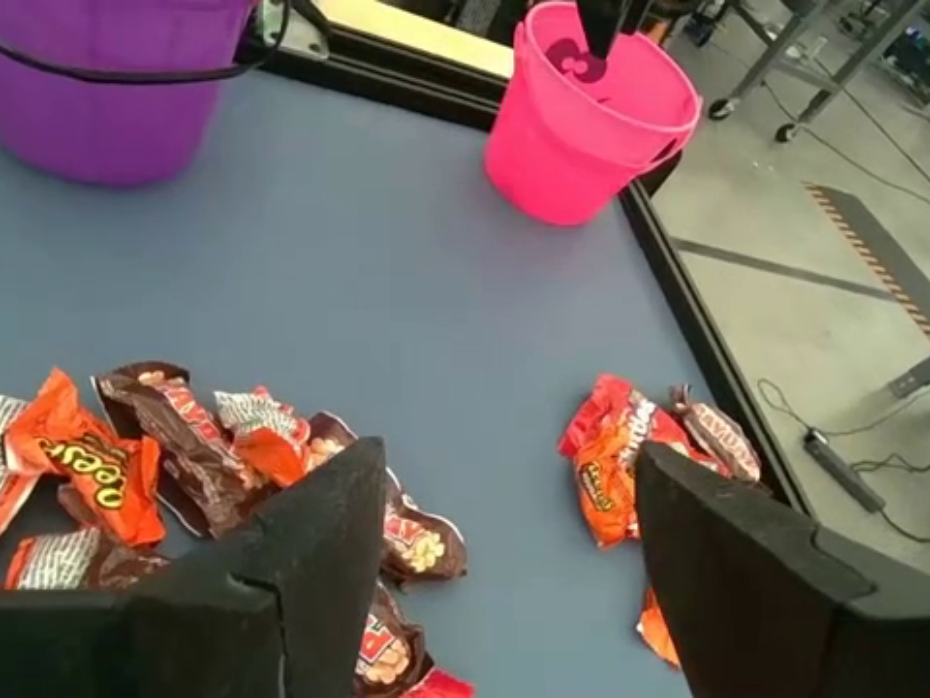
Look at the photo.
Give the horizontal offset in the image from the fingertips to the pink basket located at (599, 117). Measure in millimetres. Right: 84 mm
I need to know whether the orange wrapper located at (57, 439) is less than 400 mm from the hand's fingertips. Yes
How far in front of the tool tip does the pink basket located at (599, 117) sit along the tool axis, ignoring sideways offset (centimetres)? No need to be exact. 35 cm
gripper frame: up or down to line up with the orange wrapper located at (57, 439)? Down
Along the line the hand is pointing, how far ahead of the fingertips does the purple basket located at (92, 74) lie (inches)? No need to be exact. 8 in
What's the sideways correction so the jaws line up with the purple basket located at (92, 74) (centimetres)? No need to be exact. Left: 17 cm
